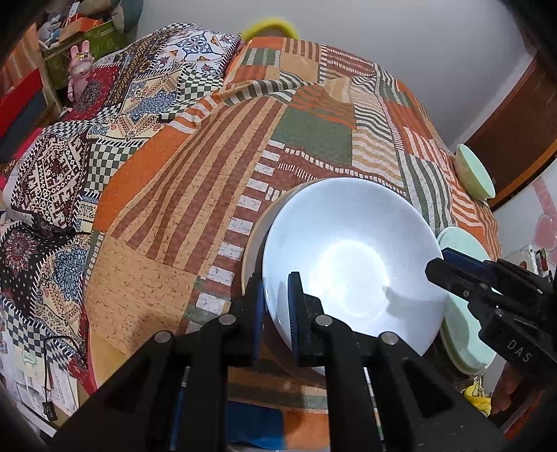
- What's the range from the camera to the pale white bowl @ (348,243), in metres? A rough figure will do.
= 0.17
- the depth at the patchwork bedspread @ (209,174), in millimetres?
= 208
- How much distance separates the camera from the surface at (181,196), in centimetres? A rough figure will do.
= 19
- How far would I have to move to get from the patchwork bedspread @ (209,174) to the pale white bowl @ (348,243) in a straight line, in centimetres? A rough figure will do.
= 15
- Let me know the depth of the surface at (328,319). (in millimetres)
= 77
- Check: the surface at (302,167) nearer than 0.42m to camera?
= Yep
